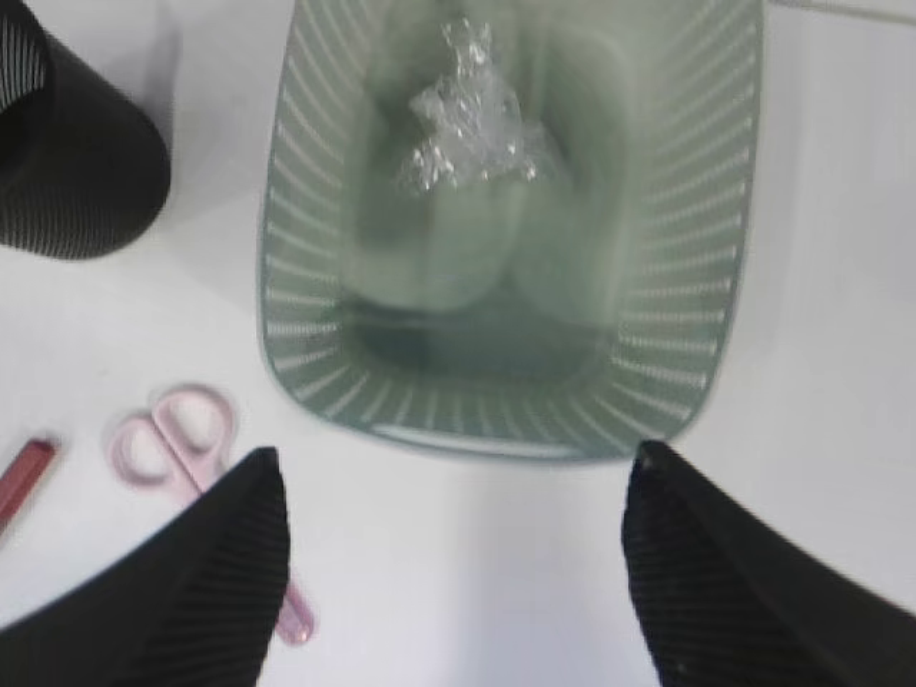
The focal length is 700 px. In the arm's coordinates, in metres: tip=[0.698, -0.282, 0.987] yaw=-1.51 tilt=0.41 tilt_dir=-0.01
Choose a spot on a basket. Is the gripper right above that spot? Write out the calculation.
Basket: pixel (503, 417)
Spot straight below the gripper: (434, 368)
Error right in the picture ≈ 0.024 m
Error up in the picture ≈ -0.013 m
Picture right, in the arm's axes = (cos(yaw), sin(yaw)) = (cos(-1.51), sin(-1.51)) = (0.061, -0.998)
Picture up, in the arm's axes = (-sin(yaw), cos(yaw)) = (0.998, 0.061)
Move = error right × picture right + error up × picture up = 0.024 × (0.061, -0.998) + (-0.013) × (0.998, 0.061) = (-0.012, -0.025) m
Goal = tip + move = (0.698, -0.282) + (-0.012, -0.025) = (0.686, -0.307) m
Length of the move = √((-0.012)² + (-0.025)²) = 0.028 m
Lined up (within 0.02 m)? 0.028 ≥ 0.02, so no
